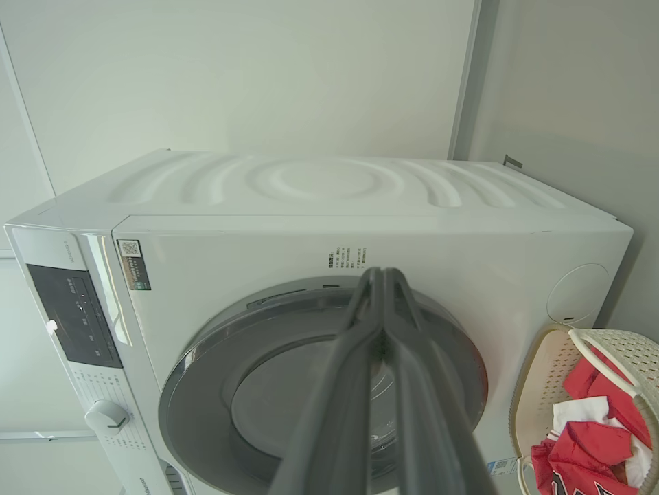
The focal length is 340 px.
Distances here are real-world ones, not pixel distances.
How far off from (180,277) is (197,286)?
1.6 cm

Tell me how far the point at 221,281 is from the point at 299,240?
0.264 ft

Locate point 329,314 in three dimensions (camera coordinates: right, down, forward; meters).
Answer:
(0.000, 0.058, 0.293)

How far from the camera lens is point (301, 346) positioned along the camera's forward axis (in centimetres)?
31.3

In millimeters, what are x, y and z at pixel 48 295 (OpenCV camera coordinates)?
(-252, 43, 324)

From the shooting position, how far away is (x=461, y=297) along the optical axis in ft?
1.076

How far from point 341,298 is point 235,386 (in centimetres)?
13.5

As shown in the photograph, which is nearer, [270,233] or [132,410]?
[270,233]

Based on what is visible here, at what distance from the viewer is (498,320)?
1.134ft

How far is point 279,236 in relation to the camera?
29.7 centimetres

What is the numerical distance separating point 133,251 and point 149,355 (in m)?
0.114

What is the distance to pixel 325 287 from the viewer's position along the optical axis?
299mm

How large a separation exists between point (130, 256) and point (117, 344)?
3.95 inches

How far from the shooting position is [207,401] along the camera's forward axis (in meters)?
0.323

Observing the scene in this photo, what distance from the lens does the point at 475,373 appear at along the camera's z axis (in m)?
0.338

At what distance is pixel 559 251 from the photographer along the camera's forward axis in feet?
1.024

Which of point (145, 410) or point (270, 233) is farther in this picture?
point (145, 410)

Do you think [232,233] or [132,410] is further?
[132,410]

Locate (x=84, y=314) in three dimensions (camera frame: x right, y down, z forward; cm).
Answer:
(-22.2, 6.1, 32.6)

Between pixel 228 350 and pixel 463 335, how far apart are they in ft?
0.718

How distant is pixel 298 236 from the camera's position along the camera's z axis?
297 mm
